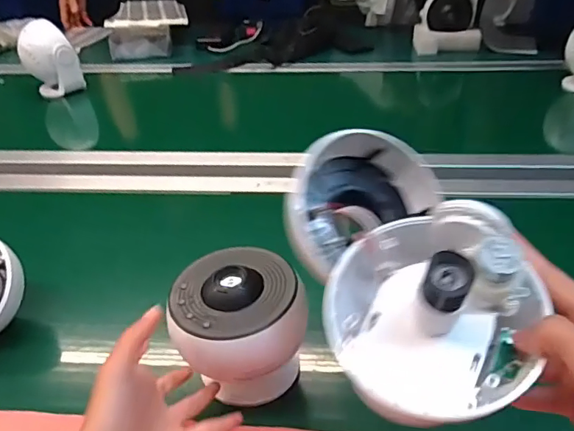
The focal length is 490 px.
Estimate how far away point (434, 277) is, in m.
0.269
